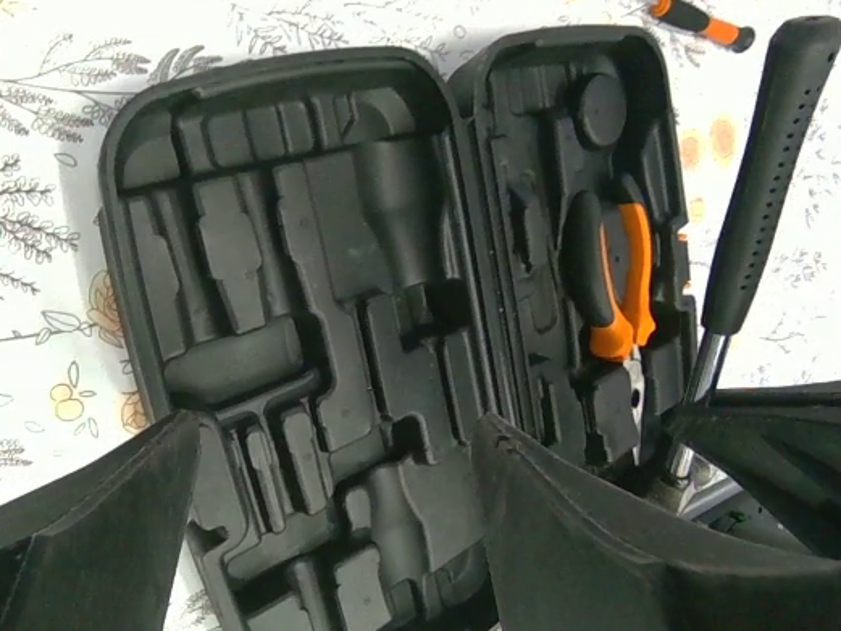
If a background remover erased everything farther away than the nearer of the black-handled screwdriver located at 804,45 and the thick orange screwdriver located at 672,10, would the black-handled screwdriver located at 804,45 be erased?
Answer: no
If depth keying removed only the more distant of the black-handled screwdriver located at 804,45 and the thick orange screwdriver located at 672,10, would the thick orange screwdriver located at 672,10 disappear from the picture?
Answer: yes
